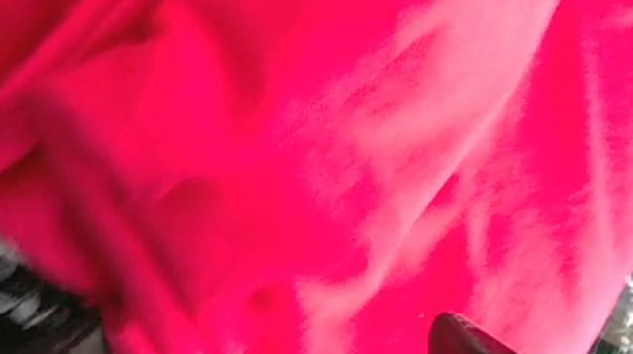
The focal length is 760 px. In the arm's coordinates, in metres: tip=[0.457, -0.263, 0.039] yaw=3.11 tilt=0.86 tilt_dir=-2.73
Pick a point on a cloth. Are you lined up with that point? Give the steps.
Cloth: pixel (231, 31)
Going straight down, the gripper lands at: (266, 325)
Offset right in the image ≈ -0.013 m
Offset up in the image ≈ 0.063 m
Image right, in the arm's axes = (cos(yaw), sin(yaw)) = (cos(3.11), sin(3.11)) = (-1.000, 0.032)
Image up, in the arm's axes = (-sin(yaw), cos(yaw)) = (-0.032, -1.000)
Move = offset right × image right + offset up × image up = -0.013 × (-1.000, 0.032) + 0.063 × (-0.032, -1.000) = (0.011, -0.063) m
Goal = tip + move = (0.457, -0.263) + (0.011, -0.063) = (0.468, -0.326) m
Length of the move = √(0.011² + (-0.063)²) = 0.064 m
Lined up (within 0.02 m)? 0.064 ≥ 0.02, so no
